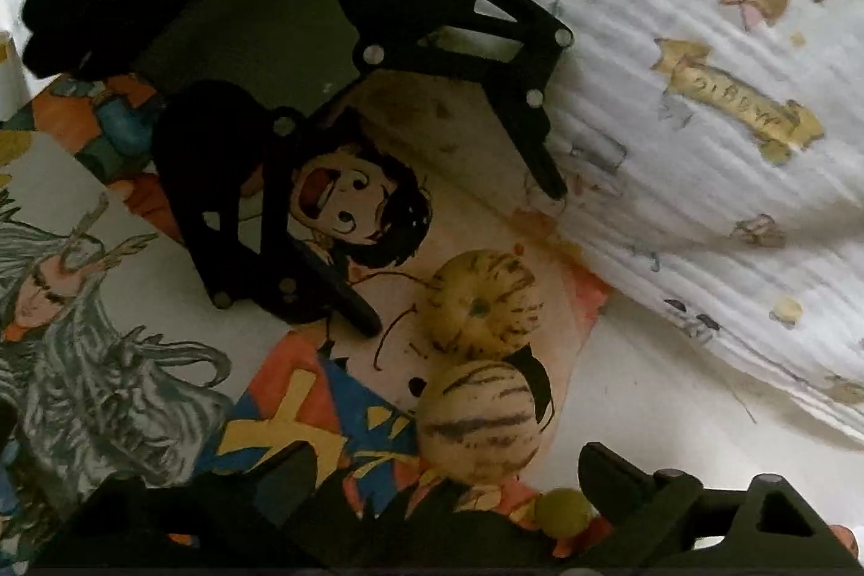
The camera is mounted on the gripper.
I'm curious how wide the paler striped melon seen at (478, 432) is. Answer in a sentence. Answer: For the paler striped melon seen at (478, 432), the width is 4.5 cm.
